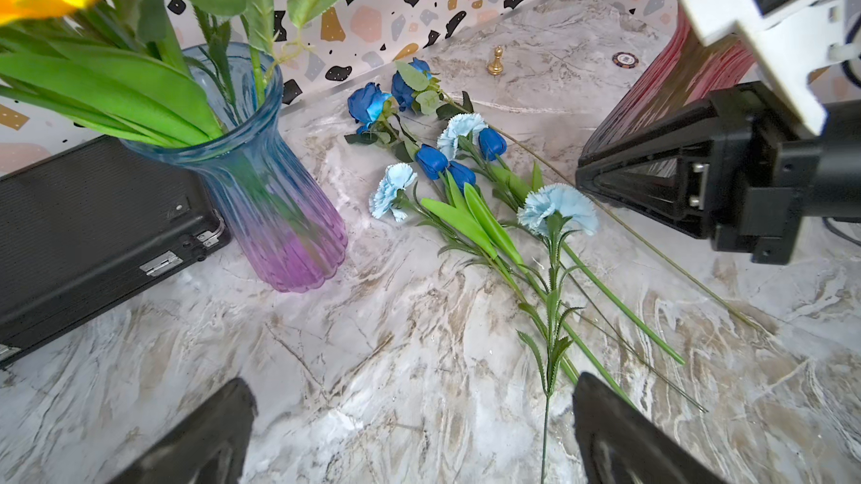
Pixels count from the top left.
Which direction, left or right, is a sideways-moving arm going if it passes over the red vase at (663,86) before the blue-purple vase at (276,208)? Answer: left
If the arm carries something sideways from the blue-purple vase at (276,208) to the red vase at (663,86), which direction does it move across the picture, right or left? Answer: right
